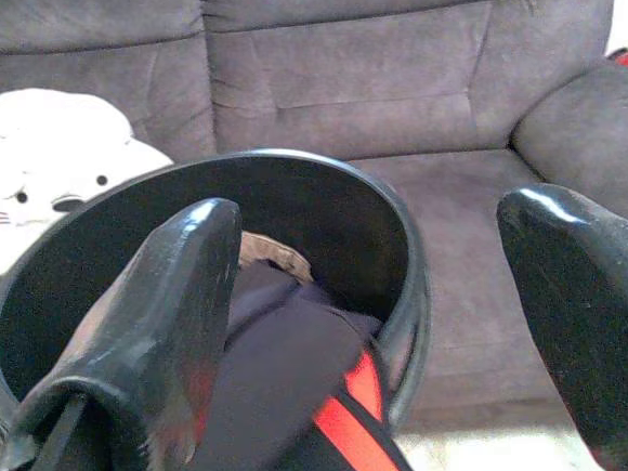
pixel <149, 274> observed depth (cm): 6.5
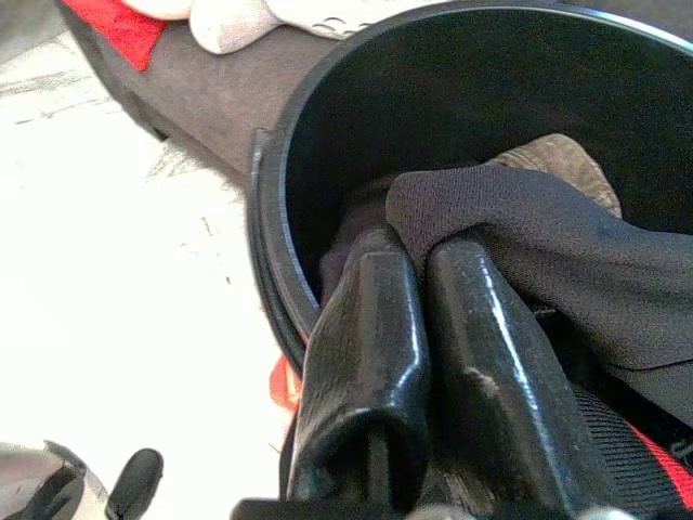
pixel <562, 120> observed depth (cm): 32.1
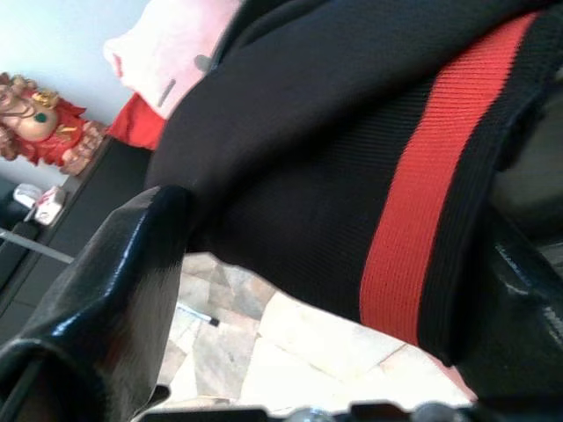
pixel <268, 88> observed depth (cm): 9.3
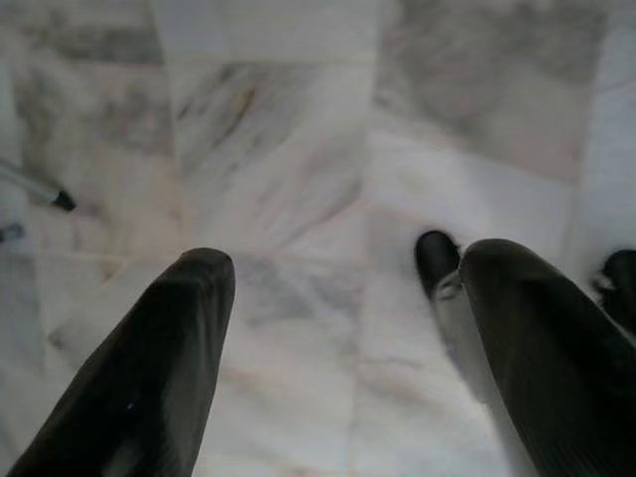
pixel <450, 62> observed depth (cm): 58.3
